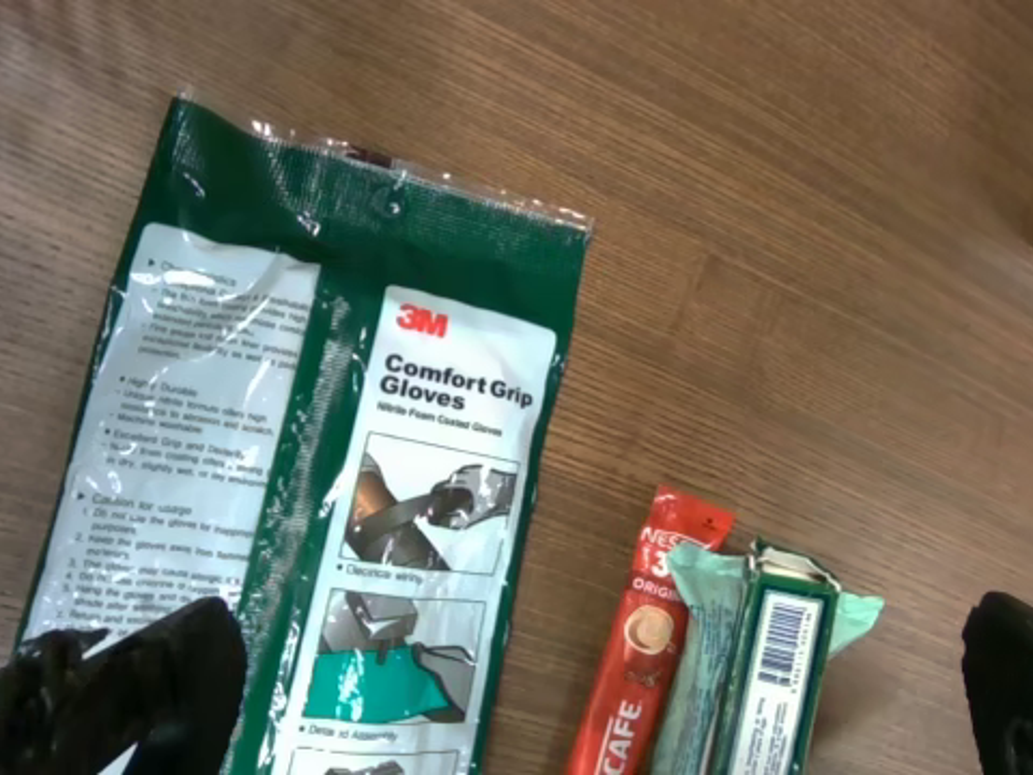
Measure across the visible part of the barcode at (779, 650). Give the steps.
Physical size ≈ 2.3 cm
Edge pixels: (772, 684), (789, 606)
Size in the image = √((789 − 772)² + (684 − 606)²) = 80 px
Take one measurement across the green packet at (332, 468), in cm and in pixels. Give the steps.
Physical size ≈ 13.3 cm
Edge pixels: (81, 403), (527, 520)
Size in the image = √((527 − 81)² + (520 − 403)²) = 461 px
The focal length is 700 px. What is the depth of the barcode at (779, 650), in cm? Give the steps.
Depth = focal length × physical size ÷ size in the image = 700 × 2.3 ÷ 80 = 20.1 cm
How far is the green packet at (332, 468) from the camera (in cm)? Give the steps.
Depth = focal length × physical size ÷ size in the image = 700 × 13.3 ÷ 461 = 20.2 cm
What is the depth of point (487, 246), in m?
0.24
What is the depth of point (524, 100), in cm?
25.2
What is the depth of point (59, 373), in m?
0.20
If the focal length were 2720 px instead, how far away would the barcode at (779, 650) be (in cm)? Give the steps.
Depth = focal length × physical size ÷ size in the image = 2720 × 2.3 ÷ 80 = 78.2 cm
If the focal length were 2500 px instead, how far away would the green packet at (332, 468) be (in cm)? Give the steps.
Depth = focal length × physical size ÷ size in the image = 2500 × 13.3 ÷ 461 = 72.1 cm
